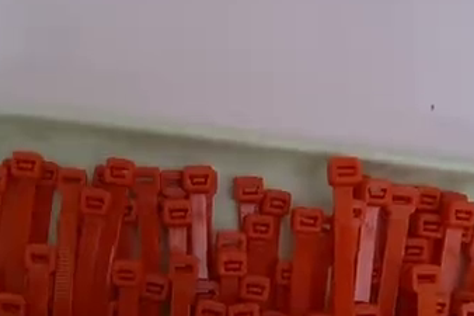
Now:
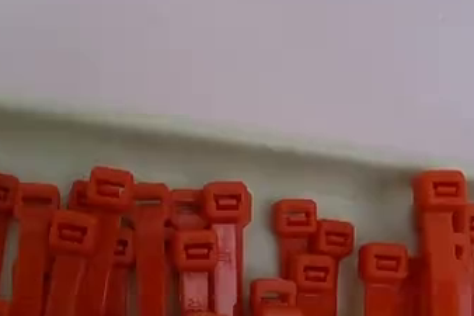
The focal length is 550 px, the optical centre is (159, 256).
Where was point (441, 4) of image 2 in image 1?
[372, 20]
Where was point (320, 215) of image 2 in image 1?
[266, 187]
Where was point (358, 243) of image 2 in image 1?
[292, 207]
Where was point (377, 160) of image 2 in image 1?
[307, 148]
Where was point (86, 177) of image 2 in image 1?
[103, 163]
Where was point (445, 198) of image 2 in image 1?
[345, 177]
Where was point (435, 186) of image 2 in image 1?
[338, 169]
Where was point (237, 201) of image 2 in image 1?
[206, 179]
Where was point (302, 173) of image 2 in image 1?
[254, 157]
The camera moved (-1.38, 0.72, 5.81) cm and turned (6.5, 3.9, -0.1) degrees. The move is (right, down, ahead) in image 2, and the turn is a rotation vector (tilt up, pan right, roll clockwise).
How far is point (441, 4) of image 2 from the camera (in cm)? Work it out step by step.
Same point in image 1: (372, 20)
Lens distortion: small
Without the rotation = (372, 20) rotated by (-6.5, -3.9, 0.1) degrees = (323, 95)
Shift in x = 323 − 441 = -118 px
Pixels from centre = 323 − 159 = 164 px
Depth = (focal length × move right − pixels from centre × move ahead) / shift = (550 × (-1.38) − 164 × 5.81) / (-118) = (-759 − 952.84) / (-118) = -1711.84 / (-118) = 14.5 cm
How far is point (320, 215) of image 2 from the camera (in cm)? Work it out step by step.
Same point in image 1: (266, 187)
Lens distortion: small
Without the rotation = (266, 187) rotated by (-6.5, -3.9, 0.1) degrees = (227, 250)
Shift in x = 227 − 320 = -93 px
Pixels from centre = 227 − 159 = 68 px
Depth = (focal length × move right − pixels from centre × move ahead) / shift = (550 × (-1.38) − 68 × 5.81) / (-93) = (-759 − 395.08) / (-93) = -1154.08 / (-93) = 12.4 cm
